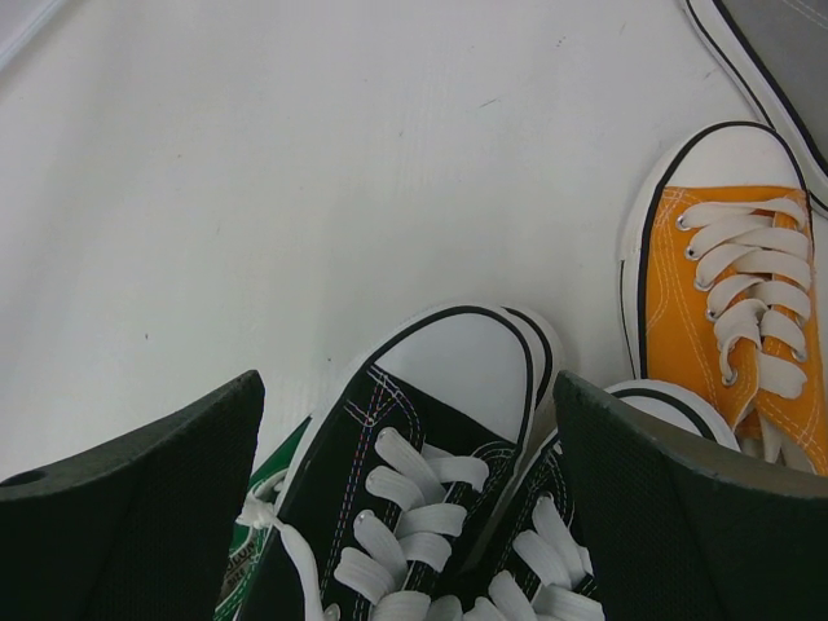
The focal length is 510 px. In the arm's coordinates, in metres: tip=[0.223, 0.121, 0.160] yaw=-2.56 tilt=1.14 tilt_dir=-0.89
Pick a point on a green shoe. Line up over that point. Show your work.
Green shoe: pixel (265, 481)
Going straight down, the gripper lands at: (436, 400)
Gap right in the picture ≈ -0.083 m
Gap up in the picture ≈ -0.034 m
Picture right, in the arm's axes = (cos(yaw), sin(yaw)) = (cos(-2.56), sin(-2.56)) = (-0.836, -0.549)
Picture up, in the arm's axes = (-sin(yaw), cos(yaw)) = (0.549, -0.836)
Move = gap right * picture right + gap up * picture up = -0.083 * (-0.836, -0.549) + (-0.034) * (0.549, -0.836) = (0.051, 0.074) m
Goal = tip + move = (0.223, 0.121) + (0.051, 0.074) = (0.274, 0.195) m
Length of the move = sqrt(0.051^2 + 0.074^2) = 0.090 m
Lined up already (within 0.02 m)? 0.090 >= 0.02, so no
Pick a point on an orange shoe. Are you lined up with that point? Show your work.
Orange shoe: pixel (717, 246)
Going straight down, the gripper lands at: (436, 400)
Gap right in the picture ≈ 0.131 m
Gap up in the picture ≈ 0.073 m
Picture right, in the arm's axes = (cos(yaw), sin(yaw)) = (cos(-2.56), sin(-2.56)) = (-0.836, -0.549)
Picture up, in the arm's axes = (-sin(yaw), cos(yaw)) = (0.549, -0.836)
Move = gap right * picture right + gap up * picture up = 0.131 * (-0.836, -0.549) + 0.073 * (0.549, -0.836) = (-0.069, -0.133) m
Goal = tip + move = (0.223, 0.121) + (-0.069, -0.133) = (0.154, -0.012) m
Length of the move = sqrt((-0.069)^2 + (-0.133)^2) = 0.150 m
Lined up (within 0.02 m)? 0.150 >= 0.02, so no
